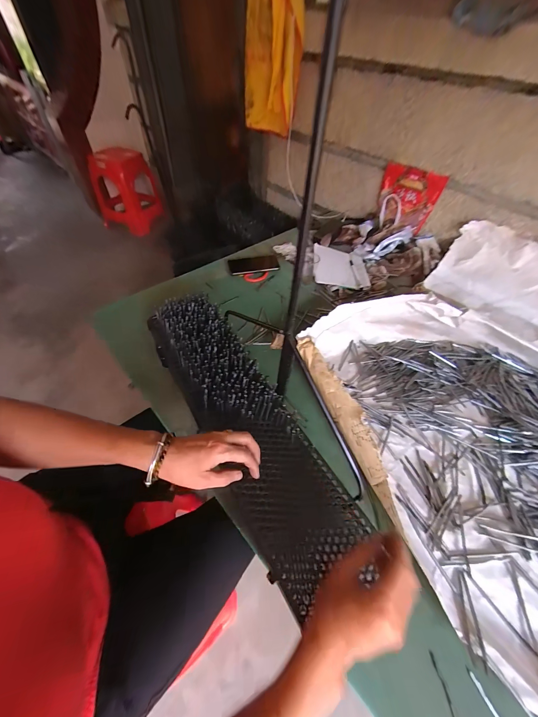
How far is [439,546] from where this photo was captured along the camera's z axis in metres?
0.41

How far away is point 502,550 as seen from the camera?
1.323 ft

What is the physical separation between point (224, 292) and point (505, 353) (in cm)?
77.4

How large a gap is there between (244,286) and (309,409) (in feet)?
1.48

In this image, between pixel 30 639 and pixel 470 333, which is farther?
pixel 470 333

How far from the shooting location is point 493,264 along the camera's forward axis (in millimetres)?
822

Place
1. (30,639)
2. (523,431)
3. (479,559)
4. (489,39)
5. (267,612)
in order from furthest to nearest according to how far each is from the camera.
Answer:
1. (267,612)
2. (489,39)
3. (523,431)
4. (479,559)
5. (30,639)

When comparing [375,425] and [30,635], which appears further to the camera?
[375,425]

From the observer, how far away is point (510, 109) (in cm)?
66.8

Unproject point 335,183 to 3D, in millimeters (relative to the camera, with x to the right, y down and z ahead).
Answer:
(284, -743, 1087)

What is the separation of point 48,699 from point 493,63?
1304 mm

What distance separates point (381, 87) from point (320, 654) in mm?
1285

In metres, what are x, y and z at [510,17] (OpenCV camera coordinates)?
(0.534, -0.757, 0.568)

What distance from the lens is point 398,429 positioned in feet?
1.73

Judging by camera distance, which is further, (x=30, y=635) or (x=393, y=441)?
(x=393, y=441)

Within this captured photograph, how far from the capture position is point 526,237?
768 mm

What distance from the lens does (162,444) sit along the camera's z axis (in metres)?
0.32

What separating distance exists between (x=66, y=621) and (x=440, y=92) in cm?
129.8

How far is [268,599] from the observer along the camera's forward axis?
0.86m

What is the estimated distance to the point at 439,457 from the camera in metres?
0.50

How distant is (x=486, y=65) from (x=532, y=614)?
3.734ft

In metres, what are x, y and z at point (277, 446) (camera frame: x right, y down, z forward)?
(0.014, 0.141, 0.413)

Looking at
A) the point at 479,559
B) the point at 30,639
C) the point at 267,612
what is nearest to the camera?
the point at 30,639
